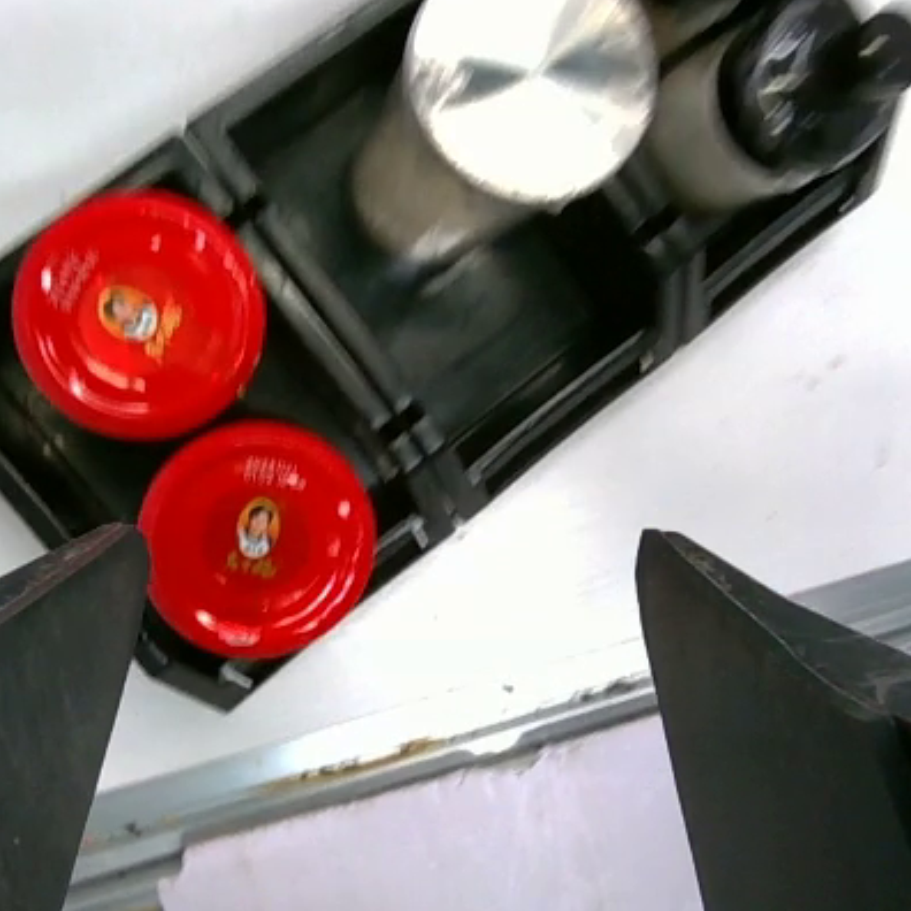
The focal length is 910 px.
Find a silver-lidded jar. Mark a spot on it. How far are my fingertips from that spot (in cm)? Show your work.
Where the fingertips would meet: pixel (387, 547), depth: about 14.9 cm
Silver-lidded jar: pixel (521, 102), depth: about 24.2 cm
Ahead = object depth - fingertip depth = 24.2 - 14.9 = 9.3 cm
Right of the fingertips: about 3.3 cm
Down from the fingertips: about -10.9 cm
Distance = sqrt(ahead^2 + right^2 + down^2) = sqrt(9.3^2 + 3.3^2 + (-10.9)^2) = 14.7 cm
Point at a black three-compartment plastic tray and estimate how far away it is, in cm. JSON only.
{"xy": [449, 378], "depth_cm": 39.9}
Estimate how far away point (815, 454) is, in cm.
44.0
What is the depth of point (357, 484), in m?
0.257
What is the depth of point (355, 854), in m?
0.403
